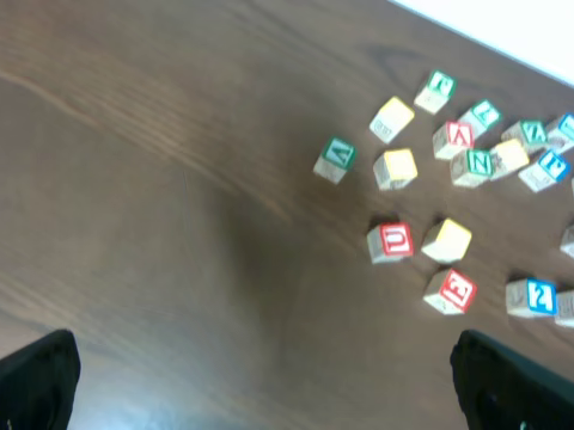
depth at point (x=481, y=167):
16.6 inches.
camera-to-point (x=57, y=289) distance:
13.0 inches.
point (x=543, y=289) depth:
15.2 inches.
